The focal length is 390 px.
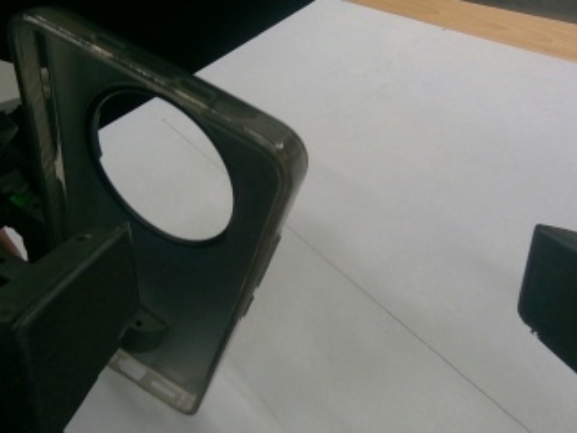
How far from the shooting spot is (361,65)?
1.390 feet

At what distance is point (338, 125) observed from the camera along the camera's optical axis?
0.370 m

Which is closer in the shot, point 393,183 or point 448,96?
point 393,183

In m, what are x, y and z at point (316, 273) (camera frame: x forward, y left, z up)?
(0.276, -0.020, -0.040)

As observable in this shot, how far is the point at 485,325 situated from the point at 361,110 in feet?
0.743

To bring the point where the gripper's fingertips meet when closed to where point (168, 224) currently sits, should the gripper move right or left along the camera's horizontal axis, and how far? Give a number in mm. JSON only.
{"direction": "left", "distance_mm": 112}

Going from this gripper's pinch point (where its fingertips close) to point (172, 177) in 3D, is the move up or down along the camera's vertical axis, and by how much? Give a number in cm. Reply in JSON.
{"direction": "up", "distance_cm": 4.3}

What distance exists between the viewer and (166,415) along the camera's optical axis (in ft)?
0.776

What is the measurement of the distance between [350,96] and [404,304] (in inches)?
9.05

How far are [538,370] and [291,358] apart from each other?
5.39 inches

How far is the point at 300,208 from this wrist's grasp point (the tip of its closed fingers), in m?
0.205

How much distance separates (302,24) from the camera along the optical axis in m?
0.509

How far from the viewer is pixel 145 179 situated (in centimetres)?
38.1

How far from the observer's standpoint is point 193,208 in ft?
1.123

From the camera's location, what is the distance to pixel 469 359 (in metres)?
0.220

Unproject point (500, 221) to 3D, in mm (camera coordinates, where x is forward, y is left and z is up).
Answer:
(272, -148, -3)

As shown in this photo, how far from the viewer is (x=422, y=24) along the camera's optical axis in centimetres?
45.0

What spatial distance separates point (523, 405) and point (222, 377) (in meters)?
0.168

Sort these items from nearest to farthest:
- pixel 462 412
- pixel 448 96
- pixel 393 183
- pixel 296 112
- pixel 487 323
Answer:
pixel 462 412, pixel 487 323, pixel 393 183, pixel 448 96, pixel 296 112

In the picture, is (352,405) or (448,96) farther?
(448,96)

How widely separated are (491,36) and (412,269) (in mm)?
335

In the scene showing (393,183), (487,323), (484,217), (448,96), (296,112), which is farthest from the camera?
(296,112)

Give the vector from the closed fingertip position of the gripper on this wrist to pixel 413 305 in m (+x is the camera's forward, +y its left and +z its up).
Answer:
(0.134, -0.070, -0.050)

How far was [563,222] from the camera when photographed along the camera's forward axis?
260 millimetres

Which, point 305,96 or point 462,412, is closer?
point 462,412

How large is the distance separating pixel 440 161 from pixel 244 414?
9.28 inches

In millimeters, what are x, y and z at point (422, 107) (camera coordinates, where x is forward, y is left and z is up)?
(362, -125, 101)
